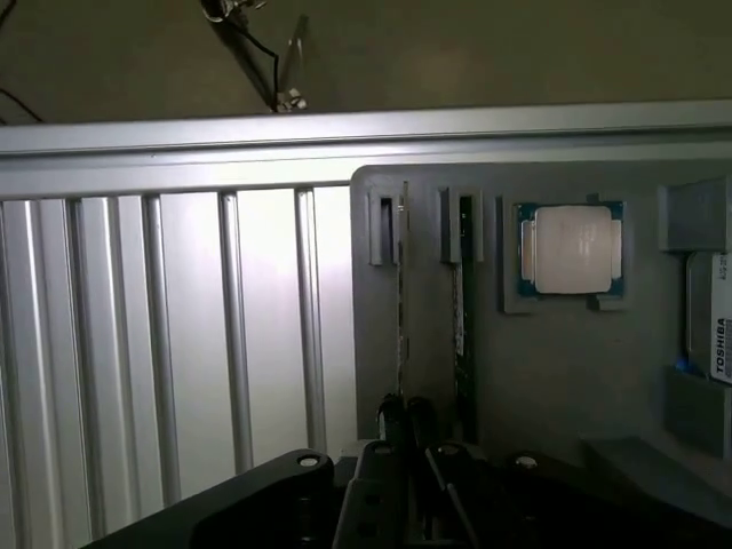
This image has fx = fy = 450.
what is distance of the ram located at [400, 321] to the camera 21.2 cm
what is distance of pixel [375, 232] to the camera 20.5 cm
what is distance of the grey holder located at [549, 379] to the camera 22.3 cm
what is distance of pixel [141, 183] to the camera 22.4 cm
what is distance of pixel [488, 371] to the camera 22.1 cm
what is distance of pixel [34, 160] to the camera 22.4 cm
